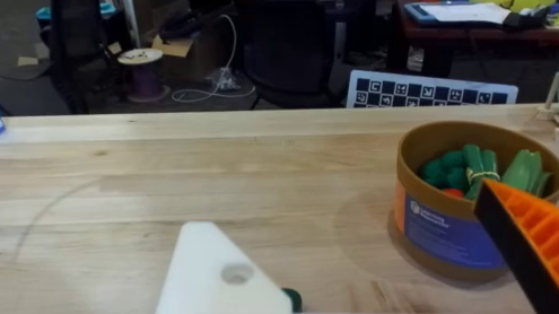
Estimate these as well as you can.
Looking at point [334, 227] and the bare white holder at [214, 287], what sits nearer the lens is the bare white holder at [214, 287].
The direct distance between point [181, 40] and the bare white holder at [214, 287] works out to 3171 mm.
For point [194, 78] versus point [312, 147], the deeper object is point [194, 78].
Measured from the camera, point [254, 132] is 607 mm away.
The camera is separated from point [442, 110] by 651 mm.
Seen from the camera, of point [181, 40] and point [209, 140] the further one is point [181, 40].
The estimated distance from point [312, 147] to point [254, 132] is 93 mm.
